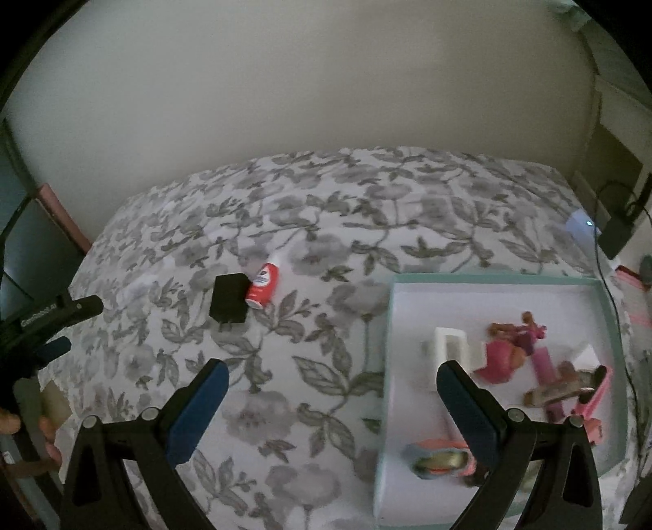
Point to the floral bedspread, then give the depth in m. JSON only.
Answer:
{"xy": [317, 228], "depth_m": 0.314}

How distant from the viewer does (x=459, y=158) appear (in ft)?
1.235

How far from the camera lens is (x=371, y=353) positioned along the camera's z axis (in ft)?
0.750

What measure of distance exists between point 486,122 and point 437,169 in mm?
196

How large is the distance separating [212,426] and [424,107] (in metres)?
0.603

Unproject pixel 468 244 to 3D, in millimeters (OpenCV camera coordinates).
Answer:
(169, -53, 273)

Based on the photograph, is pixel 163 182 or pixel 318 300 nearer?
pixel 318 300

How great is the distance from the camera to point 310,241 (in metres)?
0.308

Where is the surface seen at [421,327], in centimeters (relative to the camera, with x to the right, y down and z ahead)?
(8.8, 3.9, 22.9)

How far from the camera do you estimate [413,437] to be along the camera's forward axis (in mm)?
177

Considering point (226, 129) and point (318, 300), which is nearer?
point (318, 300)

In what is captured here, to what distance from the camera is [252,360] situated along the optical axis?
24.6cm

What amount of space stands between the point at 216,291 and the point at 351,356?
0.547 feet

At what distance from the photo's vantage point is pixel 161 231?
426mm

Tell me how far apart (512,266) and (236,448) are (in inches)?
14.31

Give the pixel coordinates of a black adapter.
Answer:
(615, 236)

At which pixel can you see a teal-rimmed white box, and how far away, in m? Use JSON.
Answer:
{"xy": [388, 325], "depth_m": 0.209}

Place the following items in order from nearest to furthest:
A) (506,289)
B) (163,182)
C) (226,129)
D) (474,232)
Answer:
(506,289) → (474,232) → (226,129) → (163,182)

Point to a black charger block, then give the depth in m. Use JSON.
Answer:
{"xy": [229, 300], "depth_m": 0.260}

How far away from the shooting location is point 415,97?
0.360 m

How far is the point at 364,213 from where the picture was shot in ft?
1.075

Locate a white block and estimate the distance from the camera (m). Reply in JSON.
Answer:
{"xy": [448, 346], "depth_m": 0.187}
